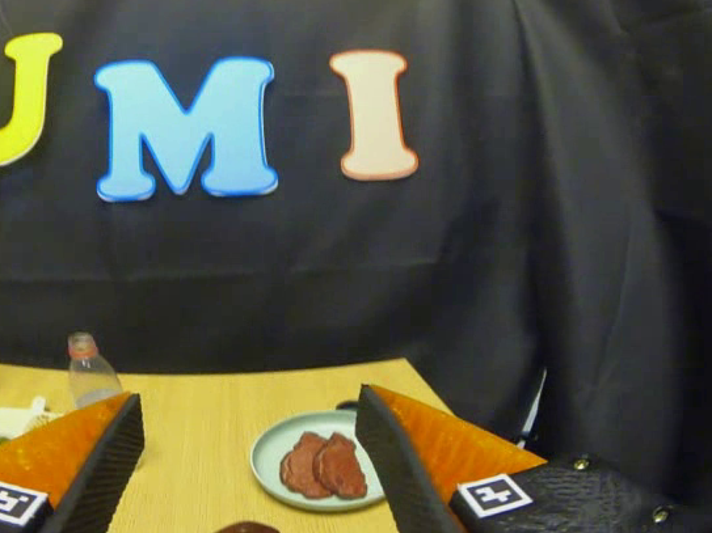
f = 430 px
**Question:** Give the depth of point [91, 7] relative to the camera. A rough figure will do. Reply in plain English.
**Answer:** The depth of point [91, 7] is 0.55 meters.

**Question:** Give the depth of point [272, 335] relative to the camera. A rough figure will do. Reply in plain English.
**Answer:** The depth of point [272, 335] is 0.78 meters.

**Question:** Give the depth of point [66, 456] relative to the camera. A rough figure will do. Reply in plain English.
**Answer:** The depth of point [66, 456] is 0.08 meters.

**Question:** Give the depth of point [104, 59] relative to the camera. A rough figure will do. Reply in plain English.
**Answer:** The depth of point [104, 59] is 0.59 meters.

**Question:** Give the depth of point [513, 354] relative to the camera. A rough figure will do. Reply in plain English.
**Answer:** The depth of point [513, 354] is 0.87 meters.

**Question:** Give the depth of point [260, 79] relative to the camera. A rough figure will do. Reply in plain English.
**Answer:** The depth of point [260, 79] is 0.68 meters.

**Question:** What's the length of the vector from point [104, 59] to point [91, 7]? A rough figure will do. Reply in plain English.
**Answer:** The distance from point [104, 59] to point [91, 7] is 0.15 meters.

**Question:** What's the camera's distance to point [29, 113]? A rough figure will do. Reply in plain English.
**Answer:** Measured from the camera, point [29, 113] is 0.56 meters away.

